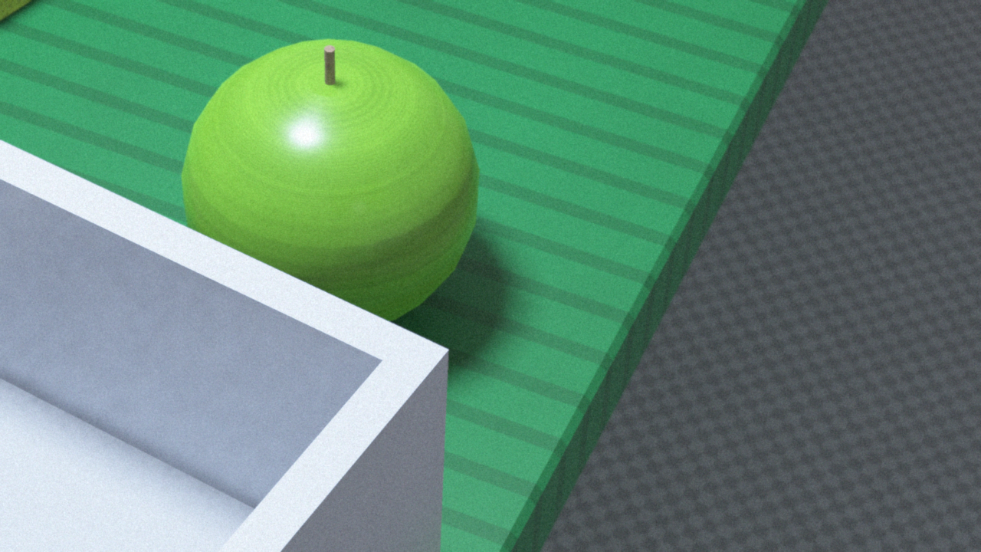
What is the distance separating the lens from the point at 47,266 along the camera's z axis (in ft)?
1.607

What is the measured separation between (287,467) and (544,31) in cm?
19.8

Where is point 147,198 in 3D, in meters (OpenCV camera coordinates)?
(-0.091, -0.021, 0.583)

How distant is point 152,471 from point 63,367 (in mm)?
32

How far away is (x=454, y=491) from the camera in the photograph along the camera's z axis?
20.38 inches

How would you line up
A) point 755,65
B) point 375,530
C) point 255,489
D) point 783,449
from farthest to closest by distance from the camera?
point 783,449 > point 755,65 > point 255,489 > point 375,530

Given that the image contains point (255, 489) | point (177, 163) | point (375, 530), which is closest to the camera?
point (375, 530)

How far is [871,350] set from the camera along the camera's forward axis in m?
1.603

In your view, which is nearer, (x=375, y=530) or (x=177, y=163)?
(x=375, y=530)

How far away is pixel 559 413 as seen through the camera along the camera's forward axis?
53.6cm

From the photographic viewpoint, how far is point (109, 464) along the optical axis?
1.690 ft

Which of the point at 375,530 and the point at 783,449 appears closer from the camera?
the point at 375,530

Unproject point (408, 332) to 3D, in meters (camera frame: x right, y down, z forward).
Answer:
(-0.017, 0.012, 0.451)

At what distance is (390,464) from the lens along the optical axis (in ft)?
1.458

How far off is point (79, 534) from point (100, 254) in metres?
0.069

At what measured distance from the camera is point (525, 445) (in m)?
0.529

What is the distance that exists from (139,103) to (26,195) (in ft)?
0.448

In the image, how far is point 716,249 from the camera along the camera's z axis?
1670 millimetres

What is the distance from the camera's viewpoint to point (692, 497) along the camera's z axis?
1501mm

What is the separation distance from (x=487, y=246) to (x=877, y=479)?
992 mm

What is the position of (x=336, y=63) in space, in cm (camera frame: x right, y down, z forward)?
(-3.7, -5.1, 52.2)

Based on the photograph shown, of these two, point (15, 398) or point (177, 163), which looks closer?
point (15, 398)

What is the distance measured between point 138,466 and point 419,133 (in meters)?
0.102
